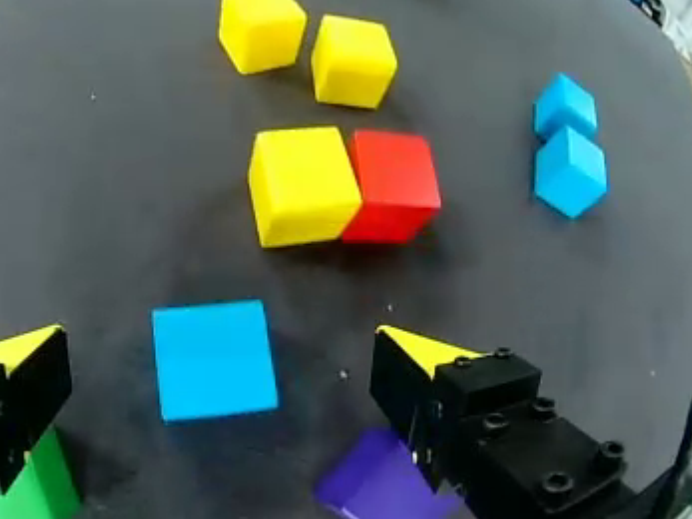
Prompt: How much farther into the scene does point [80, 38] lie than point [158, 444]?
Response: Around 4.5 centimetres deeper.

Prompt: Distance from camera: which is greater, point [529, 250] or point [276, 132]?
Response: Looks like point [529, 250].

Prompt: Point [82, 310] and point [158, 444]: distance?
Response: About 5.1 centimetres.

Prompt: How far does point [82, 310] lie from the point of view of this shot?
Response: It's 11.8 centimetres away.

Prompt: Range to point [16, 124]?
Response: 13.1 centimetres, roughly.

